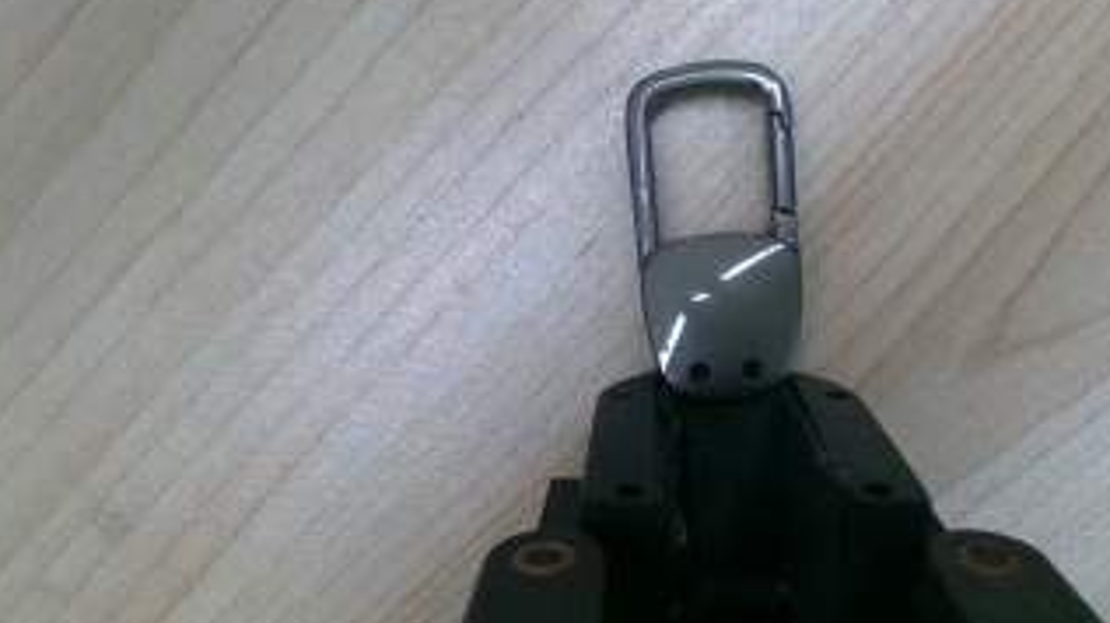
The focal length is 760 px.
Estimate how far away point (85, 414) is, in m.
0.11
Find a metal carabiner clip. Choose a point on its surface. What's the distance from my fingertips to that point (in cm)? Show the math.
Where the fingertips would meet: pixel (709, 446), depth ≈ 11.4 cm
Metal carabiner clip: pixel (719, 281), depth ≈ 8.4 cm
Forward = object depth - fingertip depth = 8.4 - 11.4 = -3.0 cm
Right of the fingertips ≈ -0.1 cm
Down from the fingertips ≈ -2.0 cm
Distance = √(forward² + right² + down²) = √((-3.0)² + (-0.1)² + (-2.0)²) = 3.6 cm
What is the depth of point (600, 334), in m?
0.11
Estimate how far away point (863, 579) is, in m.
0.07
